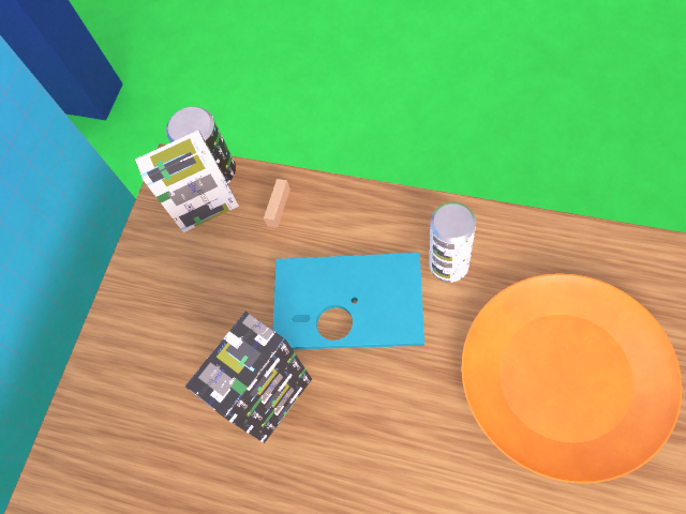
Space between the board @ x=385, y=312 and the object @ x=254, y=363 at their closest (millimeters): 7
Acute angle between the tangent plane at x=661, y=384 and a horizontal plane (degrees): 25
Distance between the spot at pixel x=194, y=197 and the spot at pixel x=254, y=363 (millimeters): 310
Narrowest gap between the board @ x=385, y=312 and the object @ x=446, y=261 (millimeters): 12
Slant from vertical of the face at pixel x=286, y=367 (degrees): 0
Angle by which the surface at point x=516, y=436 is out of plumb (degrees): 67
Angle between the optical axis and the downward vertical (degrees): 24
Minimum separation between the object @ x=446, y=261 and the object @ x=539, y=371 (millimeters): 50
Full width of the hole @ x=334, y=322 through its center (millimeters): 48
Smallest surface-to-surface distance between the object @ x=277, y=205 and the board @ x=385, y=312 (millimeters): 53
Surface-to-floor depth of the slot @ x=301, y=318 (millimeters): 4
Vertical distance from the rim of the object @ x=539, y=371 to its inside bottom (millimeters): 22
